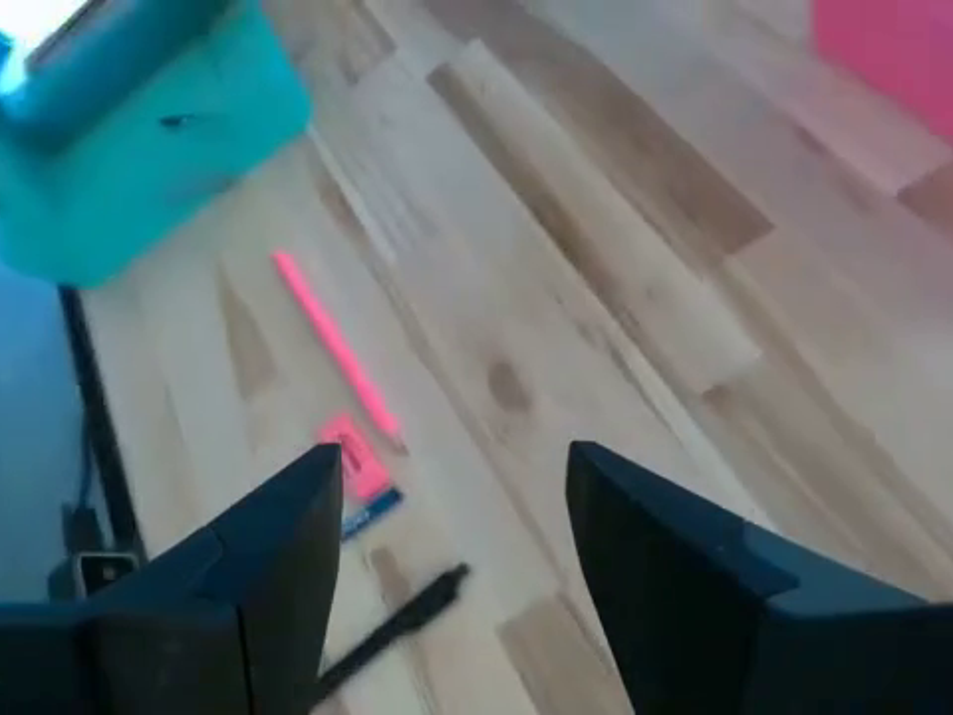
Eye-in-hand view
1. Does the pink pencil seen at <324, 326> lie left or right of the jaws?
Left.
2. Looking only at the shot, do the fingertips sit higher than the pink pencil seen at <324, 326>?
No.
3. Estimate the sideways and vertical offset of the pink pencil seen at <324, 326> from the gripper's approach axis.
59 mm to the left / 68 mm down.
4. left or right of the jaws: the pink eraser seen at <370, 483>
Left.
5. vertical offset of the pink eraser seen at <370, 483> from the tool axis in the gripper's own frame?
133 mm down.
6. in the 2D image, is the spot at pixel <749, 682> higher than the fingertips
No.
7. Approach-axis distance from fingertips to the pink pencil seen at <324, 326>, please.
291 mm.
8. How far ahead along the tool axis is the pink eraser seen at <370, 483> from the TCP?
211 mm.
